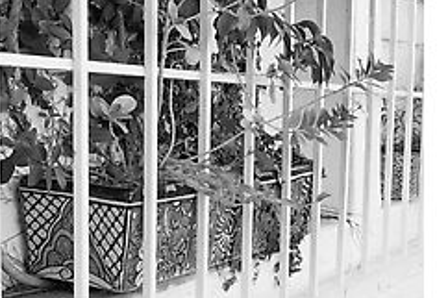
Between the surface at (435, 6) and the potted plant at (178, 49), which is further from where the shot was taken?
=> the surface at (435, 6)
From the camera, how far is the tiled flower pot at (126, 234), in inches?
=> 93.1 inches
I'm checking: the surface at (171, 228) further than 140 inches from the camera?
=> no
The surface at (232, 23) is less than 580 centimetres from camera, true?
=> yes
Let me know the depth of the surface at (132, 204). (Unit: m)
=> 2.366 metres
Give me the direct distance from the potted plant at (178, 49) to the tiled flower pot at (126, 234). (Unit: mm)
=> 307 millimetres
